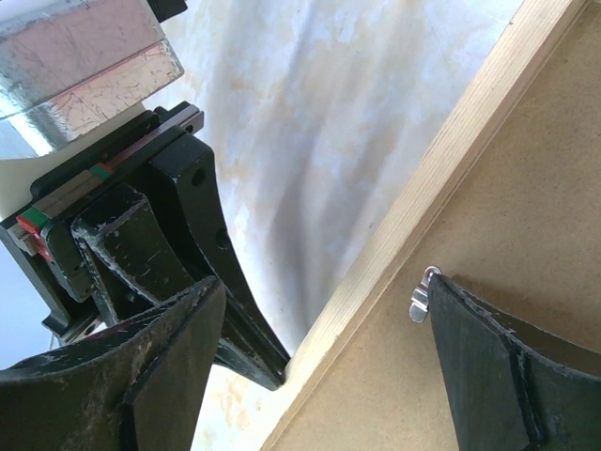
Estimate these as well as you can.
The bare table at <315, 113>: how much farther than the small metal clip at <422, 293>?
(A) 34 millimeters (B) 261 millimeters (C) 132 millimeters (D) 67 millimeters
D
The point at <395, 417>: how much farther than the brown backing board at <596, 188>?
(A) 77 millimeters (B) 130 millimeters (C) 45 millimeters
C
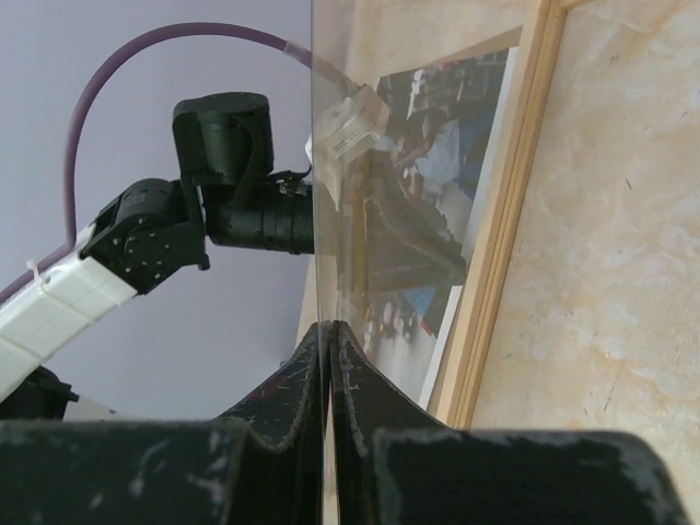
The point at <230, 378>: how much farther than the point at <653, 42>?
(A) 615 millimeters (B) 2029 millimeters (C) 1117 millimeters (D) 339 millimeters
A
The point at <76, 346>: how much farther than the point at <685, 328>?
(A) 997 millimeters (B) 297 millimeters (C) 1828 millimeters (D) 544 millimeters
D
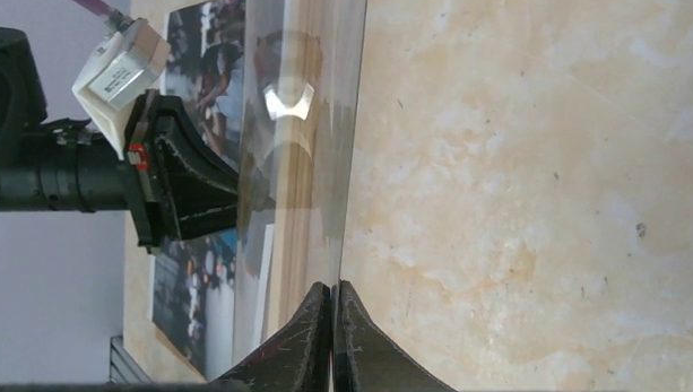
The point at <166, 179>: how much farther than the point at <552, 41>?
(A) 108 millimeters (B) 72 millimeters (C) 47 millimeters (D) 31 millimeters
A
The point at <237, 58>: how much farther than the point at <485, 371>?
(A) 109 millimeters (B) 207 millimeters
B
